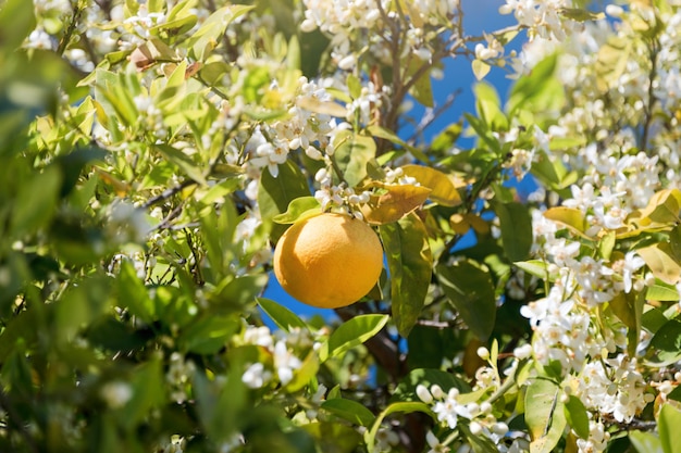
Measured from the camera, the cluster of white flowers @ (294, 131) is 37 in away.
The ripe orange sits 35 in from the camera.
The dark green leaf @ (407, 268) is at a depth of 39 in.
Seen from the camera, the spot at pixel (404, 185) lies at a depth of 37 in.
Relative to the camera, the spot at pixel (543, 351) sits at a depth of 37 in.
